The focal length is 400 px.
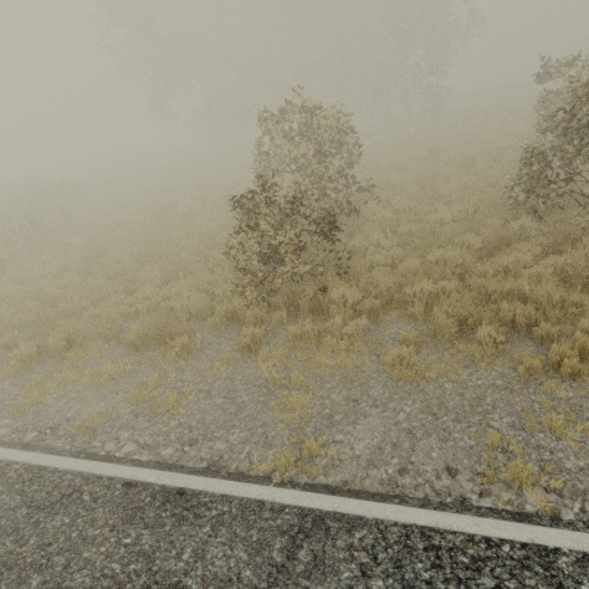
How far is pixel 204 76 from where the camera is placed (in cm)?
3284

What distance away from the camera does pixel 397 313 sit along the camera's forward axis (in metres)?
7.11

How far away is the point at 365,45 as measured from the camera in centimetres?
2963

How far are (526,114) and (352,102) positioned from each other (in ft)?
46.5

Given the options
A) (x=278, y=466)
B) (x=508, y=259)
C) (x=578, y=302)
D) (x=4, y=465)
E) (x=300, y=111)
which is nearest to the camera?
(x=278, y=466)

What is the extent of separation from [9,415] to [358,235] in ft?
26.0

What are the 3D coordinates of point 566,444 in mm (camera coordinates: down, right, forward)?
(1557, 2835, 4008)

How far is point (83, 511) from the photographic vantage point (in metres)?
4.39

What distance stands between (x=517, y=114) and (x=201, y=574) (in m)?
28.5

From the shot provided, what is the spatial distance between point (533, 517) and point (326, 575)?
186 centimetres

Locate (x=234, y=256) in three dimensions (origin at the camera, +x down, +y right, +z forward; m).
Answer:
(-0.71, -1.09, 7.40)

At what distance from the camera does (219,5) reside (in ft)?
103

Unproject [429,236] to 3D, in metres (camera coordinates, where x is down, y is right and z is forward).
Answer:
(-1.30, 3.03, 8.68)

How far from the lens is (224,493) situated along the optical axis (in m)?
4.22

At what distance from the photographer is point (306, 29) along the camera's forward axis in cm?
2897

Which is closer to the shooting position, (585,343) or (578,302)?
(585,343)

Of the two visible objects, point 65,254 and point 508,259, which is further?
point 65,254

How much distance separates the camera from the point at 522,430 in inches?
168

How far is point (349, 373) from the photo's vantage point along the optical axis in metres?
5.74

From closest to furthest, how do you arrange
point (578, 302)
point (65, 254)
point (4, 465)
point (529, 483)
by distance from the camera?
point (529, 483) → point (4, 465) → point (578, 302) → point (65, 254)

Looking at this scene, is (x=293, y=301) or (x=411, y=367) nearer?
(x=411, y=367)
